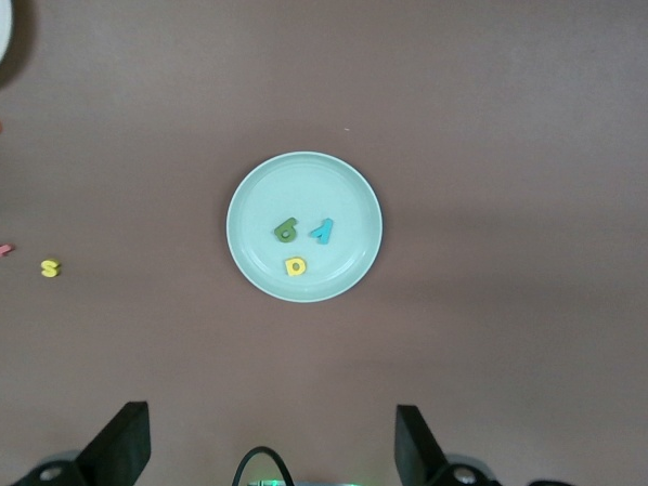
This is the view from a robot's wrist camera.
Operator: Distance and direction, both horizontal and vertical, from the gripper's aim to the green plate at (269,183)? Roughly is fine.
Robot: left 3 centimetres, up 12 centimetres
